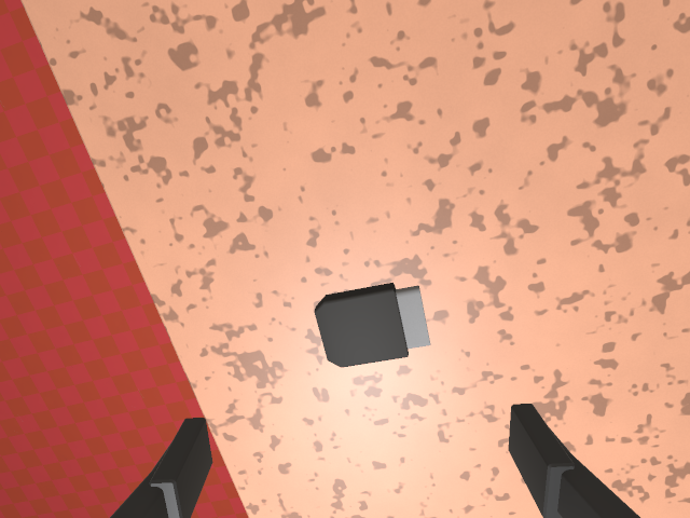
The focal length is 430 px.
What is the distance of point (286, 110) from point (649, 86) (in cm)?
15.1

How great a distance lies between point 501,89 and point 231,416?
0.21 meters

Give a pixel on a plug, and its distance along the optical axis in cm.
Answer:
[371,324], 20.8 cm

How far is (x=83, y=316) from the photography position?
3.269ft

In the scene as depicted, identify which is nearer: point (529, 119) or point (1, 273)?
point (529, 119)

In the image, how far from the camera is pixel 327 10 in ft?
0.58

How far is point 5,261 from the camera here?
3.183ft

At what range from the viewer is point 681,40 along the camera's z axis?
17.0 centimetres

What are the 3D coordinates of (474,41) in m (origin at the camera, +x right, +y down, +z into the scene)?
(0.053, -0.089, 0.176)

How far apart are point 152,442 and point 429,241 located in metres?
1.14

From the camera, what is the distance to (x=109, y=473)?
113.4cm

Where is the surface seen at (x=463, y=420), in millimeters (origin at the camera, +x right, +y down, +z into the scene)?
(63, 86, 231)

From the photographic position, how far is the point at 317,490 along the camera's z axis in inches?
10.00

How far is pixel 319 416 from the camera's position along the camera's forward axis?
0.24m

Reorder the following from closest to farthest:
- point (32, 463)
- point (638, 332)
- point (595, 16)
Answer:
1. point (595, 16)
2. point (638, 332)
3. point (32, 463)

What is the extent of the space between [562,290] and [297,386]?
14.3cm

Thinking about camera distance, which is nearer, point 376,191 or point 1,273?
point 376,191

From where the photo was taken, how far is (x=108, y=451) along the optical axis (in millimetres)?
1112
